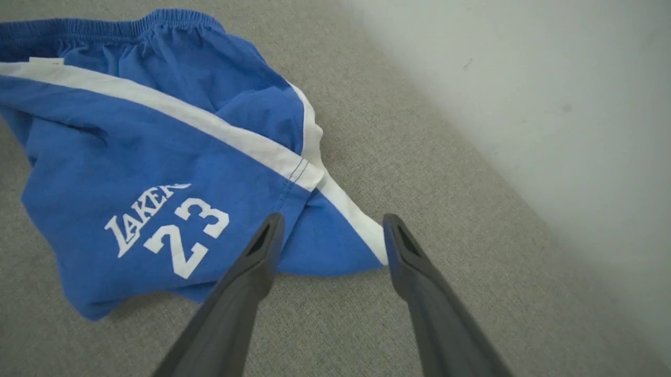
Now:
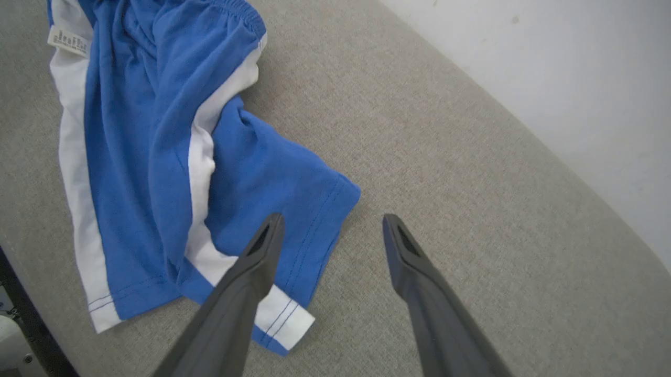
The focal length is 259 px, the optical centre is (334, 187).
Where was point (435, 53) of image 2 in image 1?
[459, 155]
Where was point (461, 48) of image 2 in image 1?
[495, 124]
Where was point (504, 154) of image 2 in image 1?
[534, 321]
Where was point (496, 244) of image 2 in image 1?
out of view
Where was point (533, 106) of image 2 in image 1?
[582, 208]
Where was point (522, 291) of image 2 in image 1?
out of view
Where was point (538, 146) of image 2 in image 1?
[583, 293]
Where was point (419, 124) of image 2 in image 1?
hidden
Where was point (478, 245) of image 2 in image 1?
out of view
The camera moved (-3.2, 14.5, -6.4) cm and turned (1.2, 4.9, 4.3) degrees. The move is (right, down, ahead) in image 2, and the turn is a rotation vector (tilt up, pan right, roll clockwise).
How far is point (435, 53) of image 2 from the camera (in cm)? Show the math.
Match in image 1: (459, 155)
Lens distortion: small
With the camera's turn undone = (459, 155) rotated by (-1.2, -4.9, -4.3) degrees = (430, 153)
Shift in y = 153 - 53 = 100 px
Pixels from centre = 153 - 187 = -34 px
Depth = (focal length * move down - pixels from centre * move ahead) / shift = (259 * 14.5 - (-34) * (-6.4)) / 100 = (3755.5 - 217.6) / 100 = 3537.9 / 100 = 35.4 cm
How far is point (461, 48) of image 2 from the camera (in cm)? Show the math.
Match in image 1: (495, 124)
Lens distortion: small
With the camera's turn undone = (495, 124) rotated by (-1.2, -4.9, -4.3) degrees = (460, 122)
Shift in y = 122 - 48 = 74 px
Pixels from centre = 122 - 187 = -65 px
Depth = (focal length * move down - pixels from centre * move ahead) / shift = (259 * 14.5 - (-65) * (-6.4)) / 74 = (3755.5 - 416) / 74 = 3339.5 / 74 = 45.1 cm
